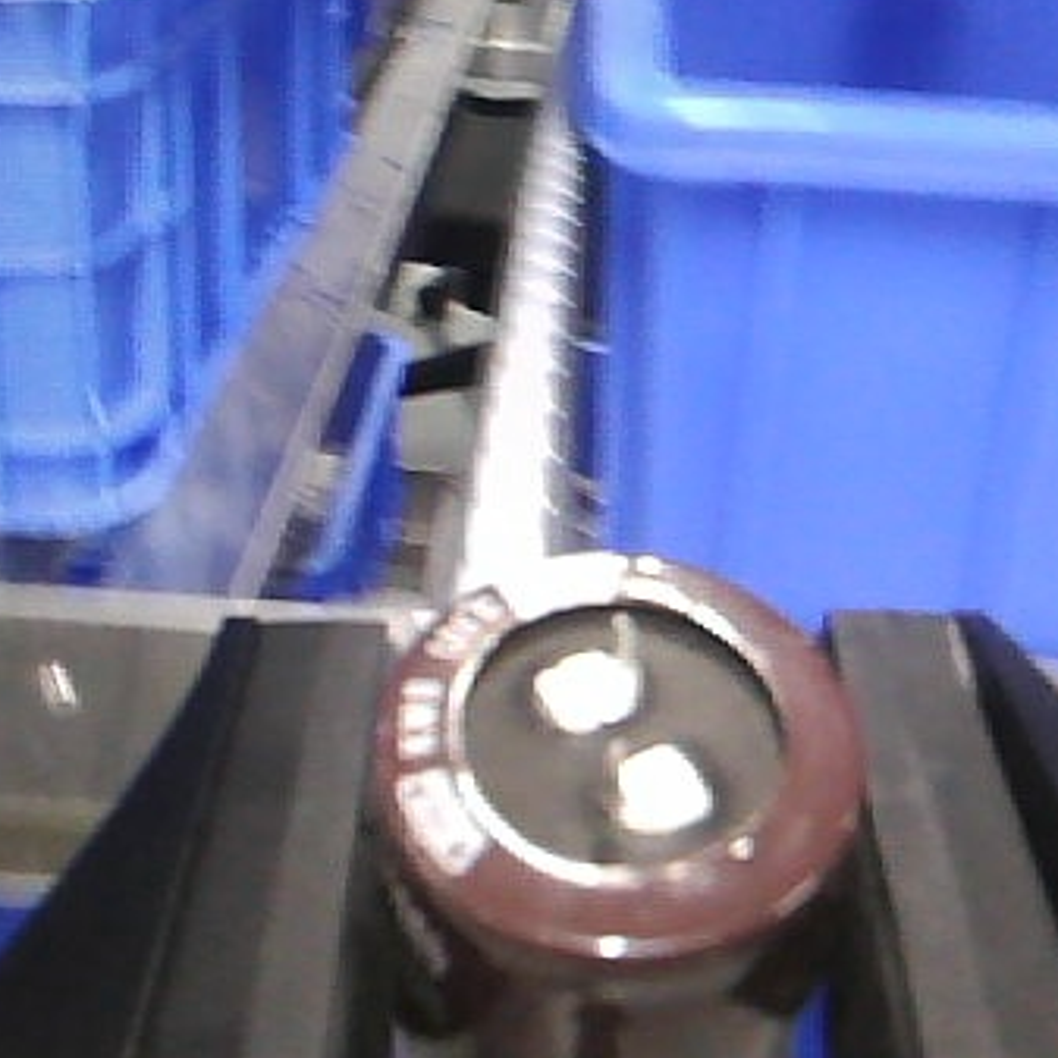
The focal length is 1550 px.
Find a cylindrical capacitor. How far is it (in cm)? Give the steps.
Location: (620, 758)
Edges: (387, 831), (852, 831)
Apparent size = 852 - 387 = 465 px
Actual size ≈ 2.6 cm
Distance = focal length · actual size / apparent size = 1550 · 2.6 / 465 = 8.7 cm
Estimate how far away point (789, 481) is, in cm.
39.3
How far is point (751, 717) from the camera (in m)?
0.094
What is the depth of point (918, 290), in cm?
36.6
